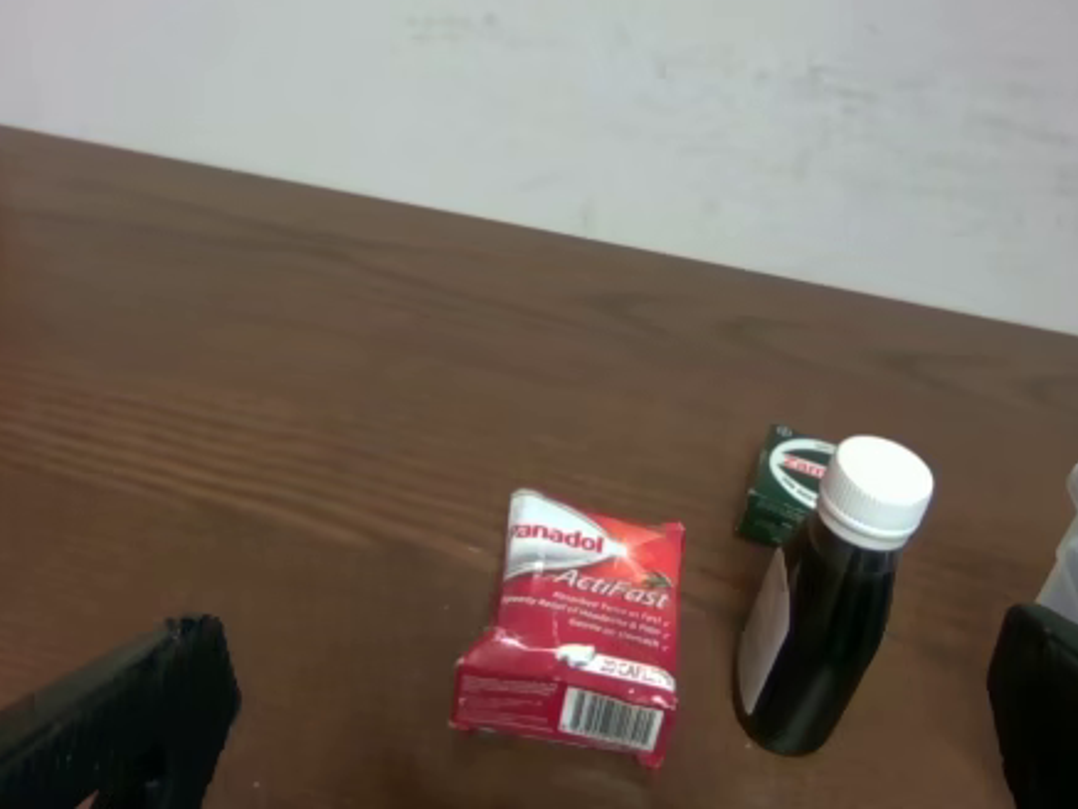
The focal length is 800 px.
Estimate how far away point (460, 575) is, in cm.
32.0
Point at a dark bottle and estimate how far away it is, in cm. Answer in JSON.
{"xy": [820, 610], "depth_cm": 24.0}
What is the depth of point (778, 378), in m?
0.491
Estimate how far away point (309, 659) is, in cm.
27.8
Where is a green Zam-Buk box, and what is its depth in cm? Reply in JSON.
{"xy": [793, 462], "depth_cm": 37.3}
